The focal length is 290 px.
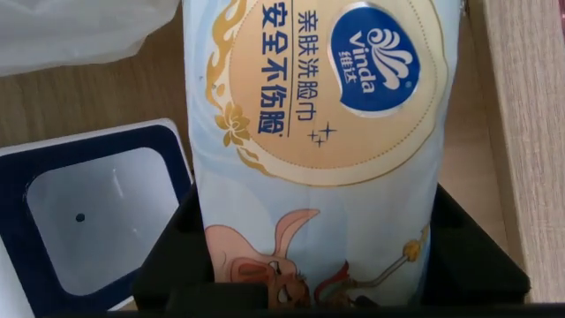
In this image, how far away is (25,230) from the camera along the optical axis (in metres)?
0.13

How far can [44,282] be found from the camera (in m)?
0.13
